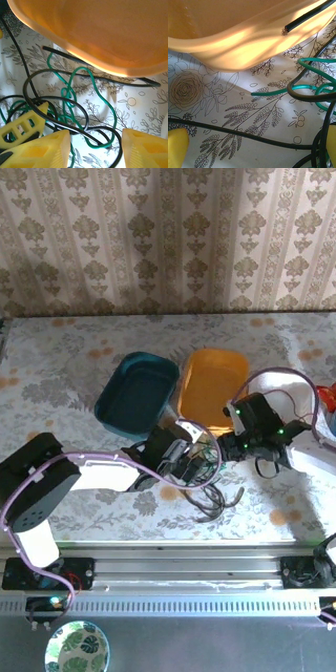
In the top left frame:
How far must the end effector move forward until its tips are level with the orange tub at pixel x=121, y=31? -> 91 millimetres
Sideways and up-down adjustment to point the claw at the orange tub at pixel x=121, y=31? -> Right by 30 millimetres and up by 60 millimetres
